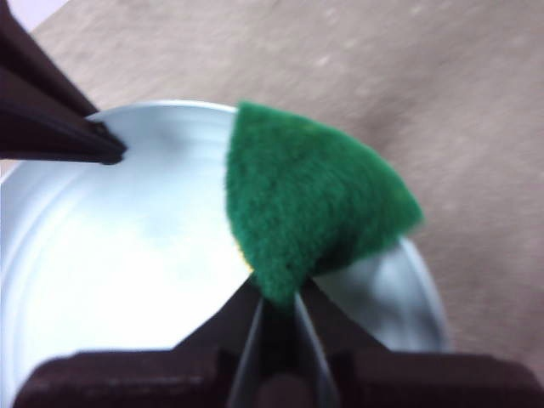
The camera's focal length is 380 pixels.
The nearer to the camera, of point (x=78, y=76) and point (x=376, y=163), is point (x=376, y=163).
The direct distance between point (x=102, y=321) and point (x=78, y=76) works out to 44.8 centimeters.
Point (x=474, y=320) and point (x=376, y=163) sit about 20.7 centimeters from each other.
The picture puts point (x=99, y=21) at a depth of 57.7 centimeters.
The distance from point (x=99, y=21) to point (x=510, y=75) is 55.4 centimeters.
